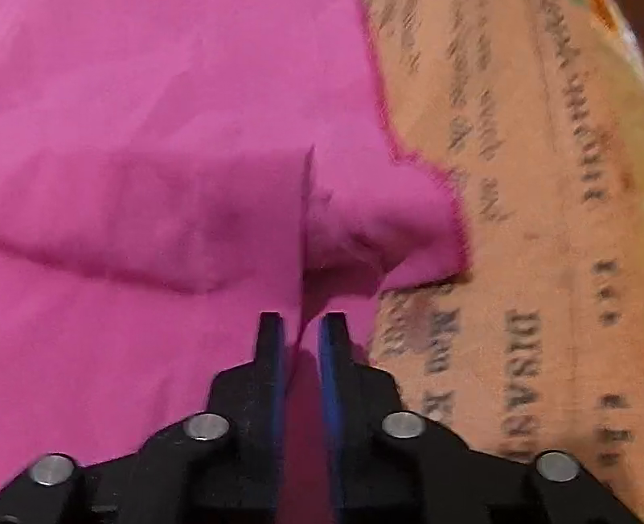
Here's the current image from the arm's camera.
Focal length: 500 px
What's the range from the camera to the newspaper-print blanket at (535, 158) in mm?
167 millimeters

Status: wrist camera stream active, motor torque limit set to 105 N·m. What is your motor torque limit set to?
My motor torque limit is set to 105 N·m.

In this picture, how far from the camera is pixel (479, 123) in mm?
177 millimeters

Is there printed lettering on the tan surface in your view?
Yes, there is.

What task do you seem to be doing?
I seem to be handling or folding a piece of pink cloth.

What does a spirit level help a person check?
It helps check whether a surface is perfectly horizontal or vertical.

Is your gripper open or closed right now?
It is slightly open, with a narrow gap between the two fingers.

